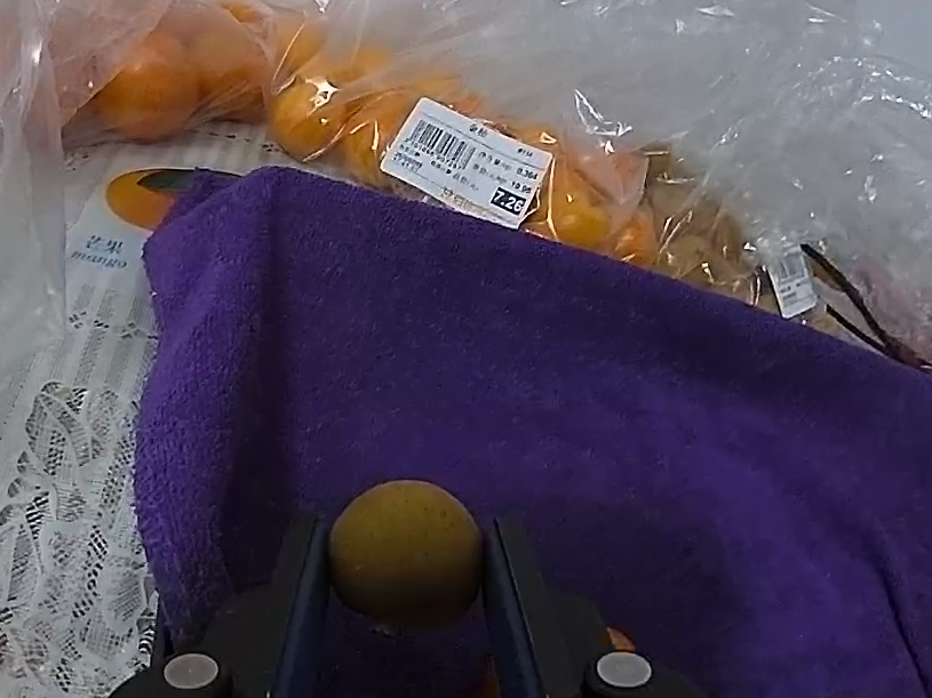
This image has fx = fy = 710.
the yellow-green fruit at [405, 547] width, estimated - 25 millimeters
the orange at [151, 94] observed depth - 230 millimeters
distance from camera to the plush purple towel - 210 millimeters
